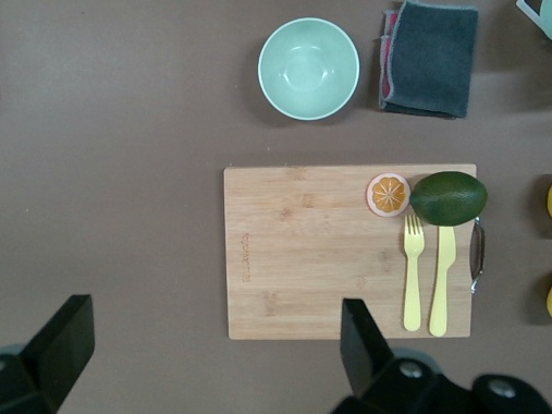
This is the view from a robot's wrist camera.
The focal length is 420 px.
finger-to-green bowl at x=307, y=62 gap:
422 mm
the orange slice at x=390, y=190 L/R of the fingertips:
right
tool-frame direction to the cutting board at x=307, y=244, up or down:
down
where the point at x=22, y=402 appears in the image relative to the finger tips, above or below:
below
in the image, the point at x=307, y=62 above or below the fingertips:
above
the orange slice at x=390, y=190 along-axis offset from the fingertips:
379 mm
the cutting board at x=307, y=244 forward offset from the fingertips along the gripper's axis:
387 mm
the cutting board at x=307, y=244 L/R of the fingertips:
right
